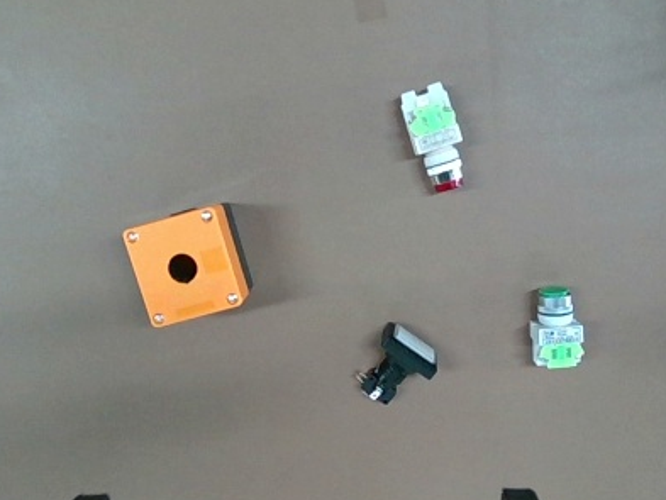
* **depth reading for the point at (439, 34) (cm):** 52.3
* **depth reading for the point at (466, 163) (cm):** 53.6
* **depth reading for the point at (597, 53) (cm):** 52.2
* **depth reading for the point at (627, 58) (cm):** 52.2
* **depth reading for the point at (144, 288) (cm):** 49.3
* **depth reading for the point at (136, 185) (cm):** 54.4
